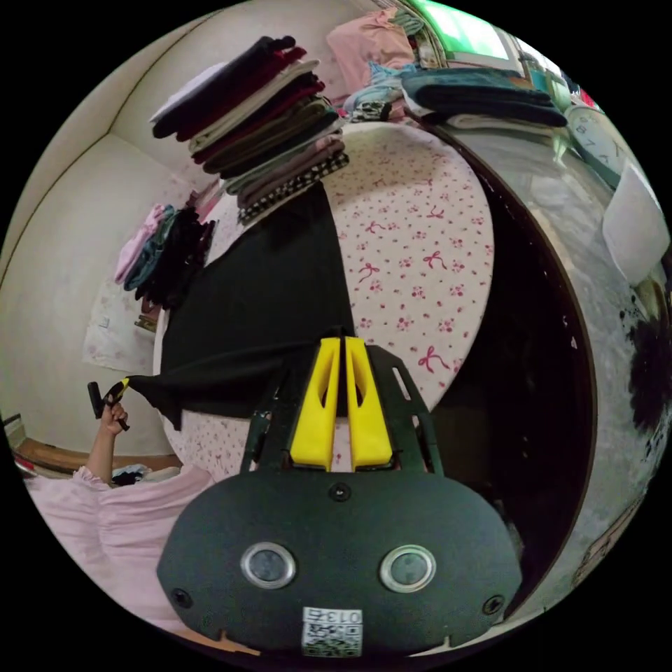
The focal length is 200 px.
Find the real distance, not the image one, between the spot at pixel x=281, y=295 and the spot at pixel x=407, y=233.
0.240 meters

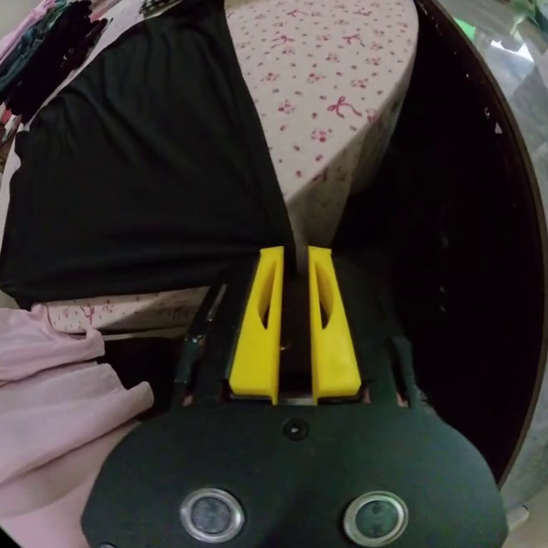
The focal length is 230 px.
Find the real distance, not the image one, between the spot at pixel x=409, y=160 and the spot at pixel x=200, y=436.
1.079 meters

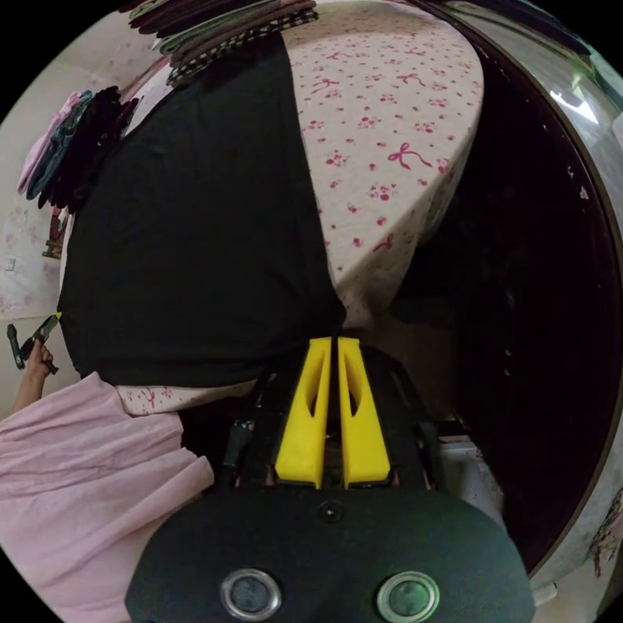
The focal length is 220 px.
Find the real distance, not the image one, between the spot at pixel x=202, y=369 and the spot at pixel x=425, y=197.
0.259 meters

